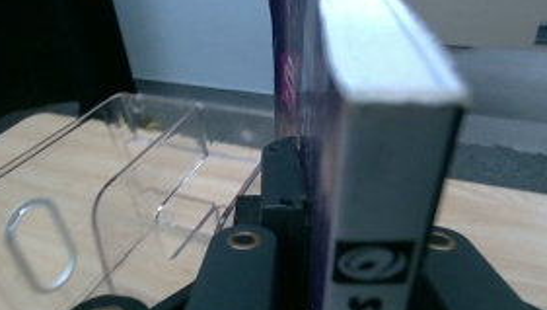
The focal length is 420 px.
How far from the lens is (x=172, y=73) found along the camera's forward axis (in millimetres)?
1837

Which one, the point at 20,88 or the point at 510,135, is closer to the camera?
the point at 510,135

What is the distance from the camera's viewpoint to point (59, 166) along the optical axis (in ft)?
1.020

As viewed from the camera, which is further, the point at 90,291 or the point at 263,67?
the point at 263,67

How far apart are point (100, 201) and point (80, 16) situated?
1487 millimetres

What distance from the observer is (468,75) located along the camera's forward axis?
1.738 metres

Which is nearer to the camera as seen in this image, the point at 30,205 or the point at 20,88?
the point at 30,205

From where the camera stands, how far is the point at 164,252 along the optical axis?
0.389 m

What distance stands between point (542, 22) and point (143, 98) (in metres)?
1.250

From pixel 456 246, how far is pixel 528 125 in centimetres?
160.8

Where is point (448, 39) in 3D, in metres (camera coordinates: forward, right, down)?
(1.306, 0.548, -0.359)

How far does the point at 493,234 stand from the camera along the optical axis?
367 mm

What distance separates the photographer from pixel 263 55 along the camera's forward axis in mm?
1618

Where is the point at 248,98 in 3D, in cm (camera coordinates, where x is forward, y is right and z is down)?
(172.4, -10.2, -23.1)

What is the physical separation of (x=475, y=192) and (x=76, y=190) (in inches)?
14.20

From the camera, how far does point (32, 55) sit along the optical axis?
62.52 inches

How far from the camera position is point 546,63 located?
1.753 m

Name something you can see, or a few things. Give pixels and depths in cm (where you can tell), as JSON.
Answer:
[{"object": "rack", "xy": [100, 195], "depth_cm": 24.3}, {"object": "thick paperback book", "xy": [370, 155]}]
